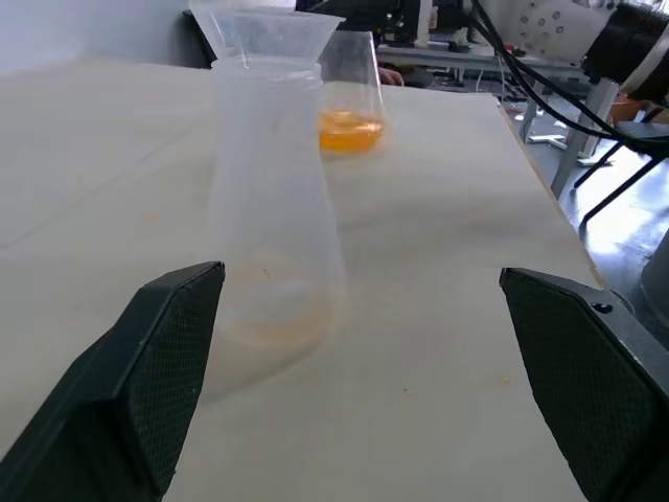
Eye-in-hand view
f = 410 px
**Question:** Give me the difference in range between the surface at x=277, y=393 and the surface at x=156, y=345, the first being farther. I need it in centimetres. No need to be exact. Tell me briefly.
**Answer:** Looks like 13 cm.

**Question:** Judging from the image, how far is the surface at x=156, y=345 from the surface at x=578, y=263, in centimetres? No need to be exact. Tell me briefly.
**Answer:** I'd say 33 cm.

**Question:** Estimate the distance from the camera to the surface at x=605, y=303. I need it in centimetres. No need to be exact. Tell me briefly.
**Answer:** 7 cm.

